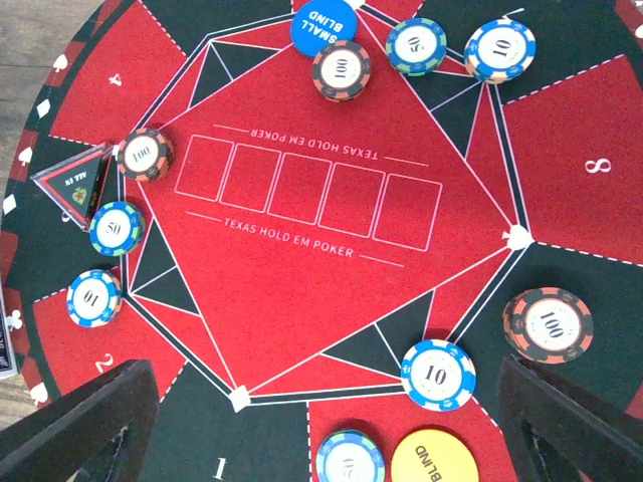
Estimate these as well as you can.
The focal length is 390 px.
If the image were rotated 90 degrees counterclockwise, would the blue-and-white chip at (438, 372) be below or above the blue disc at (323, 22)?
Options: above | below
above
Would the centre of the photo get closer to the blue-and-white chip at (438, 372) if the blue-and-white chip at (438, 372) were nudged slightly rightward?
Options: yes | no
no
